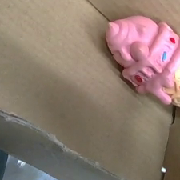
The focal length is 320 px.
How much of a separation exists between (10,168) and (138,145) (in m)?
0.071

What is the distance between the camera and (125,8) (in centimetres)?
16.6

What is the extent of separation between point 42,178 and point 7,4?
0.098m

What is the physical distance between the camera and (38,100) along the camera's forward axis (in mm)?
148

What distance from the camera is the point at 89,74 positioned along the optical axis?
0.546ft

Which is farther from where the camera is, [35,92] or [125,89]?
[125,89]

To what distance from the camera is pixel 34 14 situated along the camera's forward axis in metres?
0.153

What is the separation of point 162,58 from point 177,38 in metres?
0.015

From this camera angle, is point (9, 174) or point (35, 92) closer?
point (35, 92)

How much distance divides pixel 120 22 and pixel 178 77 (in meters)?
0.039

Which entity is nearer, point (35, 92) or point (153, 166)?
point (35, 92)

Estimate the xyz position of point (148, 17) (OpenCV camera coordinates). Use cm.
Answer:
(3.0, -3.7, 16.1)

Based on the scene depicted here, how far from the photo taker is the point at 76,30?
165 mm

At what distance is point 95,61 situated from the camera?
0.557 ft

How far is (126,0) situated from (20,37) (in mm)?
57

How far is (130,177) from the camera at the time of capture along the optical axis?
17.2 cm

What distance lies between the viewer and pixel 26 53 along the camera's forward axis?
0.485ft

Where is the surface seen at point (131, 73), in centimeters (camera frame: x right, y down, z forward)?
(2.2, -0.9, 16.3)

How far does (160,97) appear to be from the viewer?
0.161m

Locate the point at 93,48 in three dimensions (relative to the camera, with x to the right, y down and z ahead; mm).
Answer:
(2, -22, 170)
